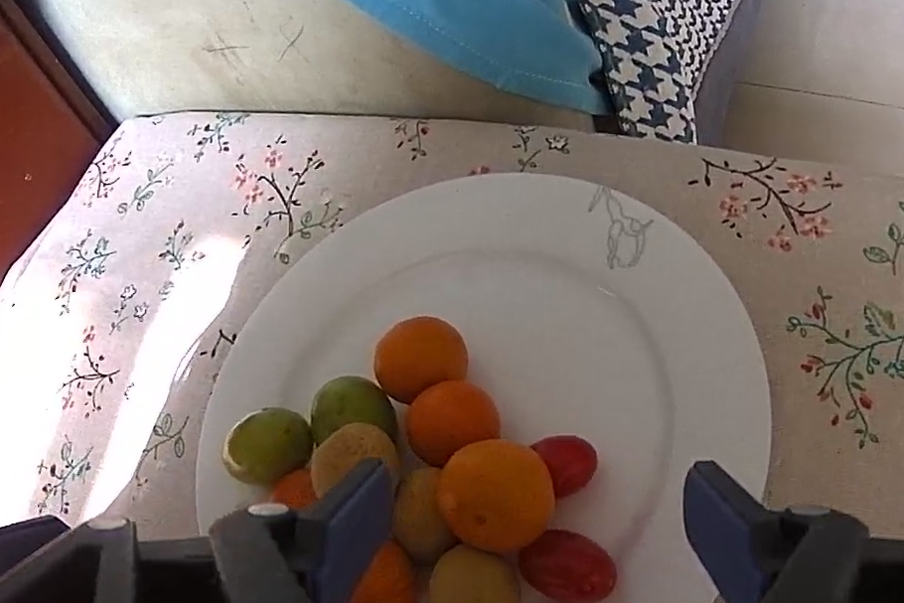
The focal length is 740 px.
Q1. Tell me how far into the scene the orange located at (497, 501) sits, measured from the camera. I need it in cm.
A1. 19.5 centimeters

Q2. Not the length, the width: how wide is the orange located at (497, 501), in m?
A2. 0.032 meters

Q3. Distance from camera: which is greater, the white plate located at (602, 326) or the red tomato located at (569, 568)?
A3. The white plate

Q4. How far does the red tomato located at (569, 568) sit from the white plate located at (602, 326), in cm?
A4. 8.7 centimeters

